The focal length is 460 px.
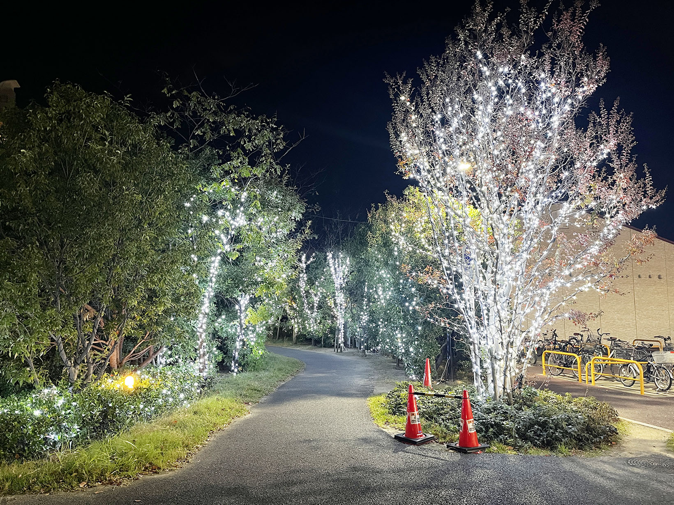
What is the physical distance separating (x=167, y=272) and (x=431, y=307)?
277 inches

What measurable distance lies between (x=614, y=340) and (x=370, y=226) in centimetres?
1652

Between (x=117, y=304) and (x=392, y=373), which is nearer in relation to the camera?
(x=117, y=304)

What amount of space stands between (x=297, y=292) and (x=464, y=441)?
28886 millimetres

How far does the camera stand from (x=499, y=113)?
8.88m

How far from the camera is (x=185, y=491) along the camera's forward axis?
4902 millimetres

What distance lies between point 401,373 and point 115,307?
452 inches

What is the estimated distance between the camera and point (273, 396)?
38.3 feet

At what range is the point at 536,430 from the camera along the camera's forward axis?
270 inches

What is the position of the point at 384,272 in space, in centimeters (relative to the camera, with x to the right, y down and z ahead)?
(177, 75, 1689)

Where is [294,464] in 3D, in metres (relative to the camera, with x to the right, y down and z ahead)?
(-0.54, 2.69, 5.80)

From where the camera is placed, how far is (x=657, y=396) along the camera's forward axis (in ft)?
35.0

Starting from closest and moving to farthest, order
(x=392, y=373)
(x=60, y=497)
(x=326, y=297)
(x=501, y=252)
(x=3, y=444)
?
(x=60, y=497), (x=3, y=444), (x=501, y=252), (x=392, y=373), (x=326, y=297)

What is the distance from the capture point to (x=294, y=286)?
3506 centimetres

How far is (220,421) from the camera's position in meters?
8.16

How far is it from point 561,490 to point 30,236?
25.5 ft

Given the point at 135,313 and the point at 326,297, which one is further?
the point at 326,297

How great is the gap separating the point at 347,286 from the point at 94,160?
2604 cm

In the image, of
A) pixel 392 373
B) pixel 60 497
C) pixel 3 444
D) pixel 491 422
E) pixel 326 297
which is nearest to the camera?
pixel 60 497

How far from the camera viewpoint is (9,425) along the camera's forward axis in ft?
19.9

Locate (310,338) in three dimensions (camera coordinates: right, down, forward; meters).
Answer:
(-2.36, 7.71, 40.62)

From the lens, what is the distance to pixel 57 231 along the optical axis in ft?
22.9

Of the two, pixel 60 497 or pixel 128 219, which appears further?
pixel 128 219
